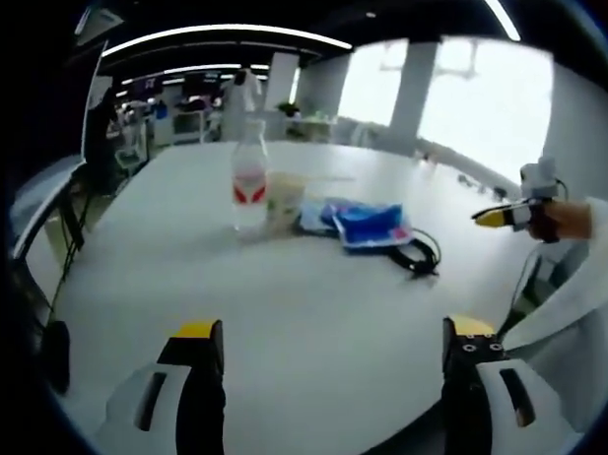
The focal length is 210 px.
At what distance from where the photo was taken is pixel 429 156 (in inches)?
47.51

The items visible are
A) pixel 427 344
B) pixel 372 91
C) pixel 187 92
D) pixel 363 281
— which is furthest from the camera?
pixel 372 91

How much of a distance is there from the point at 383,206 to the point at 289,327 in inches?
14.29

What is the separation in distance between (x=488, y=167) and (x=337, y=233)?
2.405 metres

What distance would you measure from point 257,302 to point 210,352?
0.160 m

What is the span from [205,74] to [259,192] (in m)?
3.329

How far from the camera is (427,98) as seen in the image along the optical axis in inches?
83.16

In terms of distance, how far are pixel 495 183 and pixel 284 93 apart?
5.141 metres

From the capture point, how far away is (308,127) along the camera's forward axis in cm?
346.2

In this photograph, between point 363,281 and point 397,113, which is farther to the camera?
point 397,113

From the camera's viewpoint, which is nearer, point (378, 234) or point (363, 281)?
point (363, 281)

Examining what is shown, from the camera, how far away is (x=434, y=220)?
482mm

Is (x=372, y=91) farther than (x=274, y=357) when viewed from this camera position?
Yes

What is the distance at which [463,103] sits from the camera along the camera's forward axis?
1661mm

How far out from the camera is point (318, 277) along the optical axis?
0.276 m

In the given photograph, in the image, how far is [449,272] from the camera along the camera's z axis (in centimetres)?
30.4

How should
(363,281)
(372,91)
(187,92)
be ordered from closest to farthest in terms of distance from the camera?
1. (363,281)
2. (187,92)
3. (372,91)

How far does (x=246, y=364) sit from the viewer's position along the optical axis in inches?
6.41

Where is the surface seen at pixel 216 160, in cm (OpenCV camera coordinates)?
(-32.2, -24.3, 68.7)

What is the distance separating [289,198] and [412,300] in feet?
0.787

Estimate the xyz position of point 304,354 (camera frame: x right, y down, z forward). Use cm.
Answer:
(-0.2, 12.5, 18.1)

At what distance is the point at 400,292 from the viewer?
10.30 inches

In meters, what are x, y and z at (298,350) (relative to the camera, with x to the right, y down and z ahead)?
(-0.009, 0.122, 0.184)
